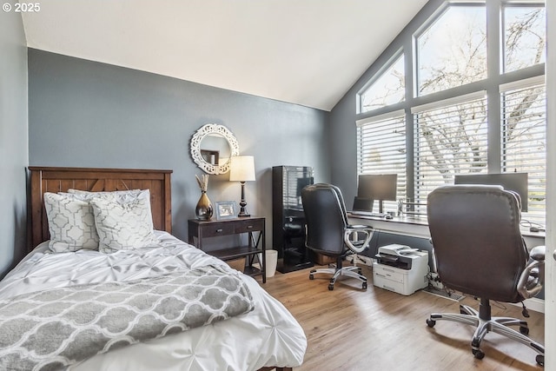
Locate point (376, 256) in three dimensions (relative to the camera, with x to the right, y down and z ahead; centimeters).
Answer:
(112, 81, 309)

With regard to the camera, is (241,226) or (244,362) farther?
(241,226)

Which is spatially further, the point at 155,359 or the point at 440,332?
the point at 440,332

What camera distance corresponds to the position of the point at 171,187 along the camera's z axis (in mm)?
3076

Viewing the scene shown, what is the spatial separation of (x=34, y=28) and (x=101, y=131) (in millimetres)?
943

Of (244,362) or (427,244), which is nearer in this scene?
(244,362)

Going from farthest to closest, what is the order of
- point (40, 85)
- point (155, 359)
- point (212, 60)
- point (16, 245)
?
point (212, 60) → point (40, 85) → point (16, 245) → point (155, 359)

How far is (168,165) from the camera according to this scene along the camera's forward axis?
10.1ft

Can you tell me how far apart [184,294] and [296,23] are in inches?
120

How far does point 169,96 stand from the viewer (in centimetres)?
309

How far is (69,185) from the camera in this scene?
249 centimetres

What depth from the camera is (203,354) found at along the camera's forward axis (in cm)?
99

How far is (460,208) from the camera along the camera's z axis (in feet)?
6.09

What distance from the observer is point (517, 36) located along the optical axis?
2816 millimetres

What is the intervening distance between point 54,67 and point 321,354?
330 cm

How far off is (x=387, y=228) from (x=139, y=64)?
3.30 meters

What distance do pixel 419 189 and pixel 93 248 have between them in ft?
11.8

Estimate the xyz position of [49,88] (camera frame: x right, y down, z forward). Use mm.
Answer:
(-2076, -886, 2477)

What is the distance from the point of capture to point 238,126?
3.59 m

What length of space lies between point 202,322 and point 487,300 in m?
2.06

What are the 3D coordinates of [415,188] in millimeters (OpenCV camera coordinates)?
(1811, 46, 3578)

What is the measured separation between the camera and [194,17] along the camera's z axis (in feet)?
8.65

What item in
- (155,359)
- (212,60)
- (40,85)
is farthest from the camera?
(212,60)
